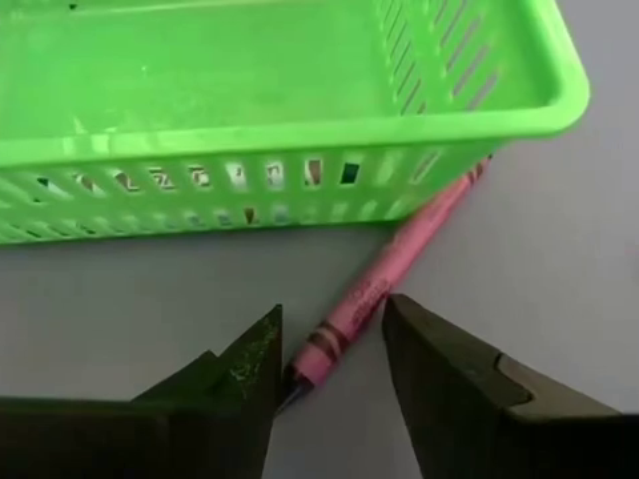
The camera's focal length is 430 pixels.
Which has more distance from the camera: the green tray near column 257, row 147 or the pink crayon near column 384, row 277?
The pink crayon.

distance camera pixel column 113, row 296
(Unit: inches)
4 inches.

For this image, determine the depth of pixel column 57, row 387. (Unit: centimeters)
10 centimeters.

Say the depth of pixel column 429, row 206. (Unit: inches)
4 inches.

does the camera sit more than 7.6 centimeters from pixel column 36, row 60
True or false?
True.

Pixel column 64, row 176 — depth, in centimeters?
7 centimeters.

